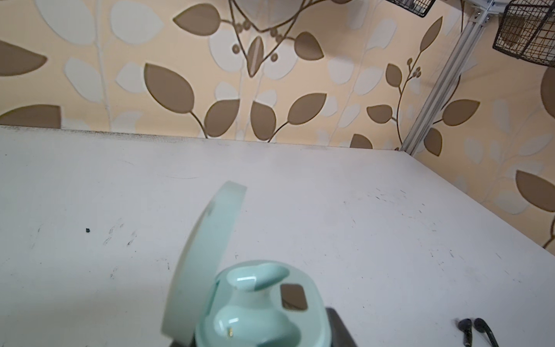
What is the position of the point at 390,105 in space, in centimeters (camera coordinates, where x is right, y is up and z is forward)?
(33.4, 18.8, 78.8)

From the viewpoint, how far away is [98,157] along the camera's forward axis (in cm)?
41.0

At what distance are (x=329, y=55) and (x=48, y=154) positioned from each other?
58.4 cm

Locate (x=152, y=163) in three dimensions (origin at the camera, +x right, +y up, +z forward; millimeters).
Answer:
(-217, 17, 438)

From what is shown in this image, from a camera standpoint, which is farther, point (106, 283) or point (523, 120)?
point (523, 120)

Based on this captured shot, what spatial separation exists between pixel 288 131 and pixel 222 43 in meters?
0.261

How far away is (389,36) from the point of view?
2.170 ft

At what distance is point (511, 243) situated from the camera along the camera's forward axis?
21.79 inches

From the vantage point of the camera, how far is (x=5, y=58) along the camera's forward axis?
1.286 ft

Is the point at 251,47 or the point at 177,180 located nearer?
the point at 177,180

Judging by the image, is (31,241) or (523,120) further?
(523,120)

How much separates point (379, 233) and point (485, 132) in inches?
20.36

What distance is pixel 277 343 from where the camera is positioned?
0.073 meters

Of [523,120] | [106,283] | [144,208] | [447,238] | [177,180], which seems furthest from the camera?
[523,120]

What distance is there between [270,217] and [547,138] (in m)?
0.683

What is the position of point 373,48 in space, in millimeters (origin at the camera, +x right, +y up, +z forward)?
(239, 291, 663)

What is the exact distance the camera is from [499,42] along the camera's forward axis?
692 mm

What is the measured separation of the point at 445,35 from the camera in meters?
0.732

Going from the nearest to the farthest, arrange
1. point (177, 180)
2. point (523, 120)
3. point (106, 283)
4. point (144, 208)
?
point (106, 283) < point (144, 208) < point (177, 180) < point (523, 120)

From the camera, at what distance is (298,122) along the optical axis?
686mm

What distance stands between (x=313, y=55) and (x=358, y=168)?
0.905 ft

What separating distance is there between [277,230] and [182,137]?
0.975 ft

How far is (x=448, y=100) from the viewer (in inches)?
32.23
